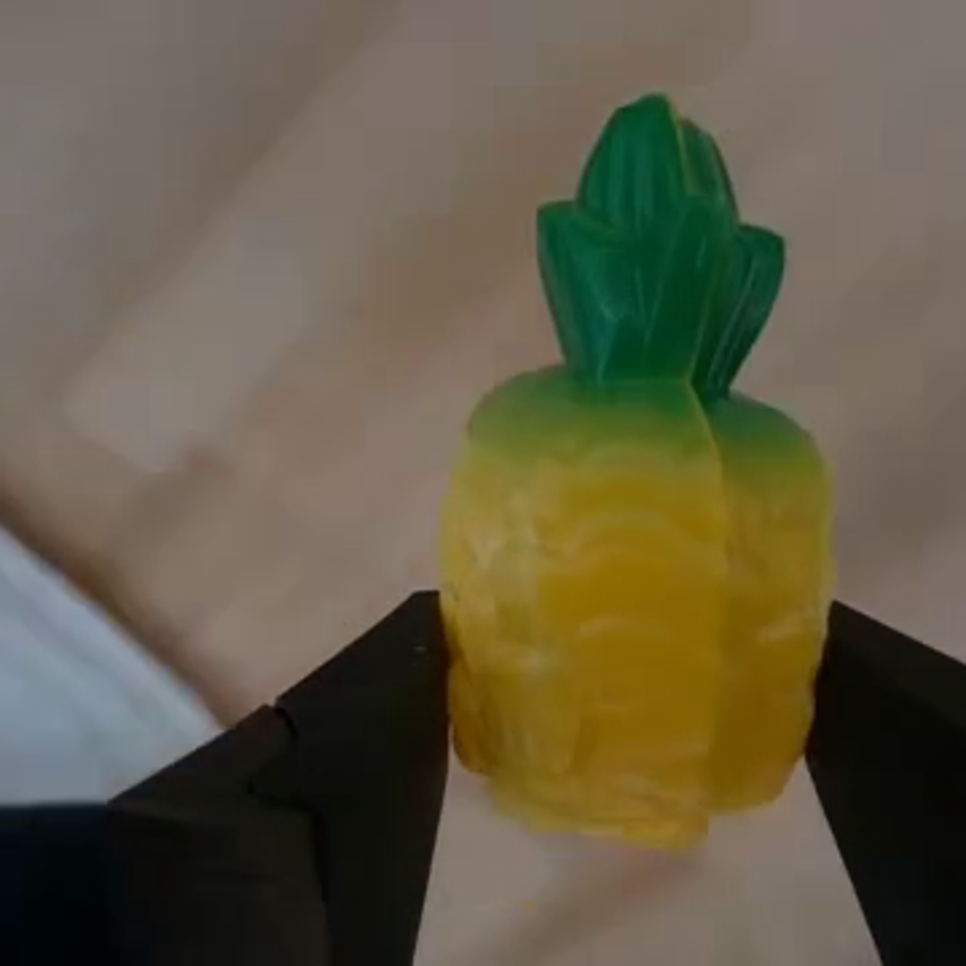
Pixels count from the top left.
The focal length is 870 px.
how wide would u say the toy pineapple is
3.7 cm, roughly.
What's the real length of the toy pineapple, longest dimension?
Maybe 7.7 cm.
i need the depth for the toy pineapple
Roughly 7.9 cm from the viewpoint.
